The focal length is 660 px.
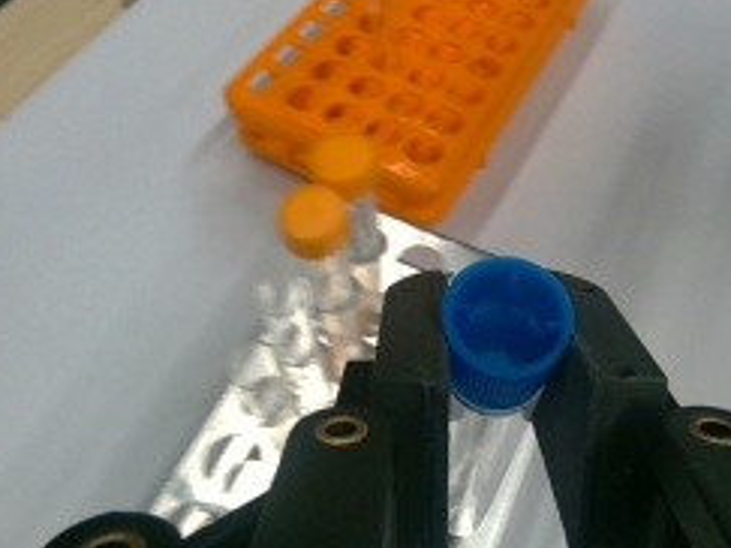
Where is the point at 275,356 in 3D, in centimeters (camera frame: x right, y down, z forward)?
(-3.1, 2.9, 23.1)

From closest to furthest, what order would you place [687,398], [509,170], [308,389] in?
[308,389]
[687,398]
[509,170]

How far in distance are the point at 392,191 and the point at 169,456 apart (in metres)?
0.154

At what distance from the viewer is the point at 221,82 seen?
40.5 cm

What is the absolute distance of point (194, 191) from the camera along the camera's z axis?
1.191 ft

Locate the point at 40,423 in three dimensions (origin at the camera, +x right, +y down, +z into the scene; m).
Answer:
(-0.141, 0.065, 0.298)

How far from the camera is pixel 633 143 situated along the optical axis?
0.373 meters

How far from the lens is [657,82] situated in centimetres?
39.8

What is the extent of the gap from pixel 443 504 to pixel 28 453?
266 mm

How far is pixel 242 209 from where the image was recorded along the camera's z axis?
1.168 feet

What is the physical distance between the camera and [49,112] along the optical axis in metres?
0.394

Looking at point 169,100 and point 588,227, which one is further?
point 169,100

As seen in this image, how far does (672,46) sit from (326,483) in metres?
0.441

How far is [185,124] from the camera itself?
1.273 ft

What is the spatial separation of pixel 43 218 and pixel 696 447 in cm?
35.6

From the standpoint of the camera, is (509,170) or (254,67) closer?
(254,67)

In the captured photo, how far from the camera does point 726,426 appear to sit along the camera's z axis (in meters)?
0.068

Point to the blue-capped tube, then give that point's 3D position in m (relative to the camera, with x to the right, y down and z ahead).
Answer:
(509, 332), at (0.021, 0.009, 0.094)
